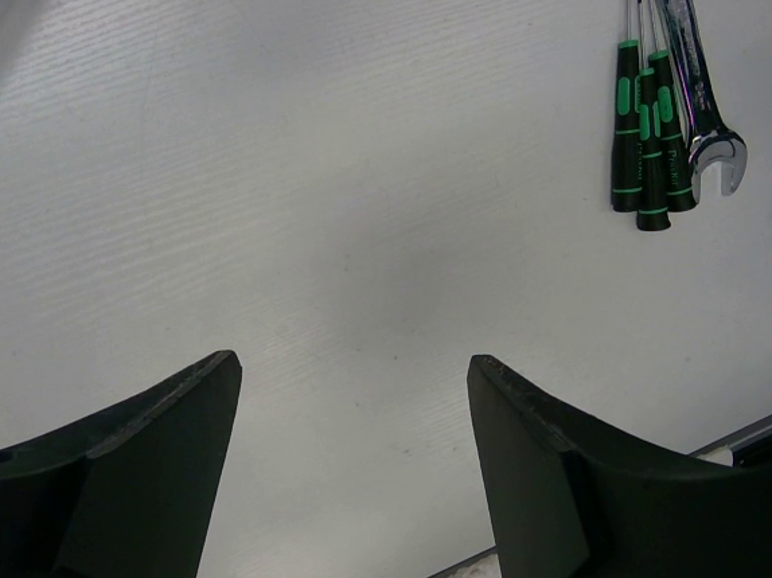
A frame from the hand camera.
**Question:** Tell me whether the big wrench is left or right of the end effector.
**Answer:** right

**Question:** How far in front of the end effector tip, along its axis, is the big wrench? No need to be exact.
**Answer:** 21 centimetres

